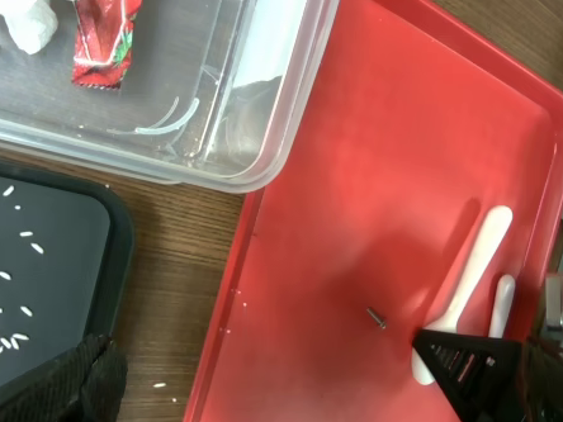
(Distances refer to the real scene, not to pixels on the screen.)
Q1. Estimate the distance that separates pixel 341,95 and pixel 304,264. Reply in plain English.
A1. That's roughly 117 mm.

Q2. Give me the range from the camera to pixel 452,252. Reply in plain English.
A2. It's roughly 330 mm from the lens.

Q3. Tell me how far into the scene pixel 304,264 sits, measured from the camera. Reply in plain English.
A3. That's 280 mm.

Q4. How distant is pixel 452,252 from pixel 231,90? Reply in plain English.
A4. Estimated: 219 mm.

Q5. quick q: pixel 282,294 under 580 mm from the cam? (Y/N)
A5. Y

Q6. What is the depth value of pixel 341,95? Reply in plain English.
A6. It's about 277 mm away.

